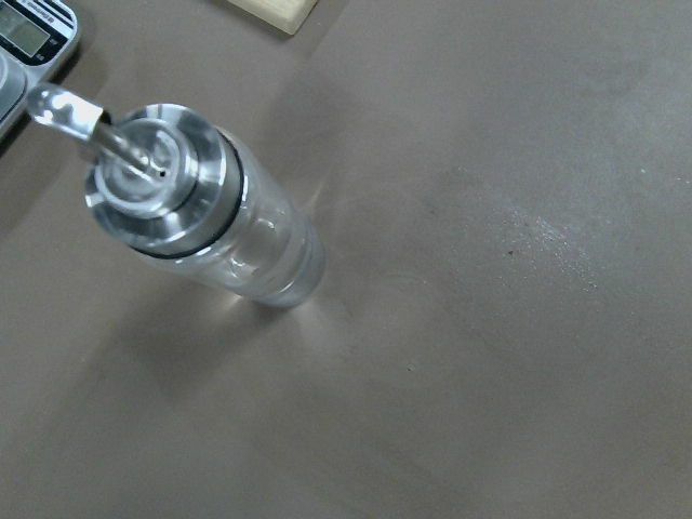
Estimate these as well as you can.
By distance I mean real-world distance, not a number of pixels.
Euclidean the point at (265,285)–the point at (258,381) - 96 mm
distance the point at (160,180) to the point at (376,305) - 183 mm
the point at (376,305) camera depth - 315 mm
the point at (265,285) range from camera - 247 mm
